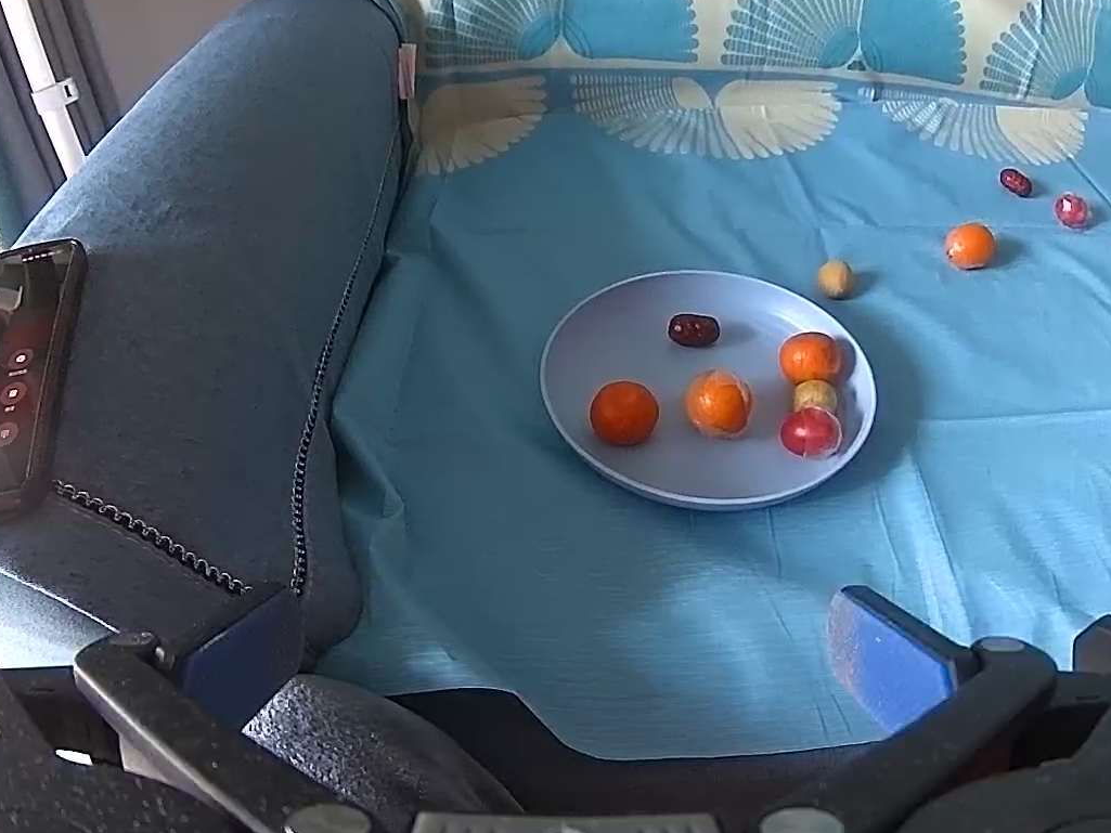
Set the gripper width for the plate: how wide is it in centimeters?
20 cm

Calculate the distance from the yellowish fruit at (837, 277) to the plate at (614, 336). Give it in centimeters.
17 cm

